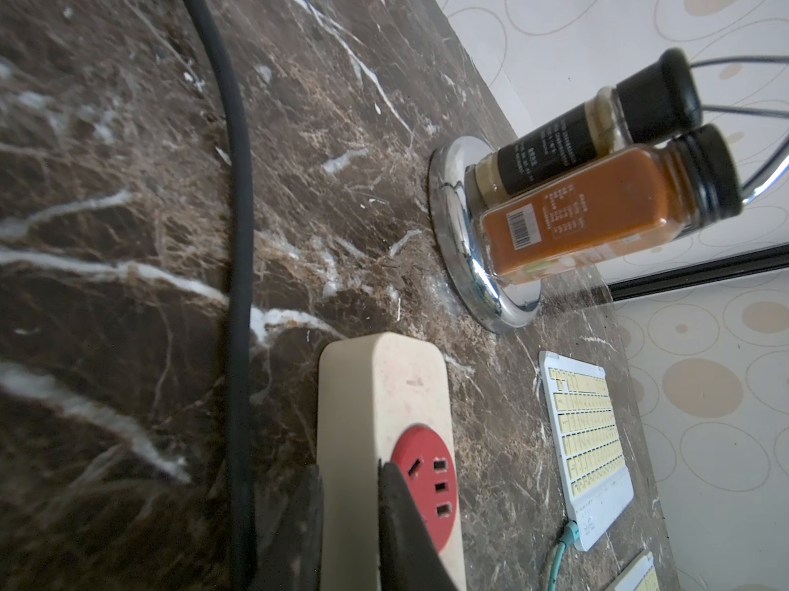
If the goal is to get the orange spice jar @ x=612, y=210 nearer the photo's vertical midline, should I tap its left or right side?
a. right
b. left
a
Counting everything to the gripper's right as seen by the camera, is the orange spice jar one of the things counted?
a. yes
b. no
a
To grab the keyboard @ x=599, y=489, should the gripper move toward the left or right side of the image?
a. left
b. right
b
